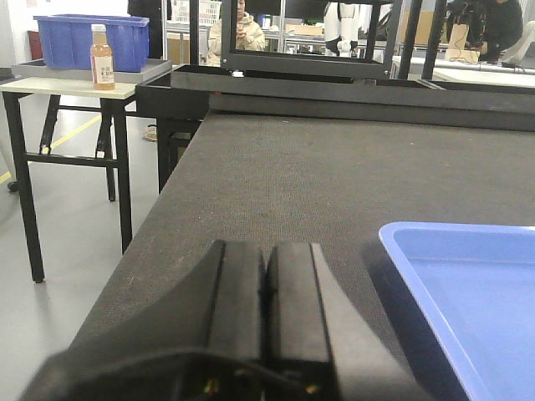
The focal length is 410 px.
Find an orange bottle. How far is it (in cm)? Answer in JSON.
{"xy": [103, 57], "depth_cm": 119.5}
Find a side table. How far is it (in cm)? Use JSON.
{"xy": [68, 83], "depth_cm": 125.6}
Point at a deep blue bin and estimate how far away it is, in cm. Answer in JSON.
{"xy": [68, 46], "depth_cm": 130.0}
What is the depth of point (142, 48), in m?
1.377
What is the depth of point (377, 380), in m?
0.064
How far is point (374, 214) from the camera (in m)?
0.501
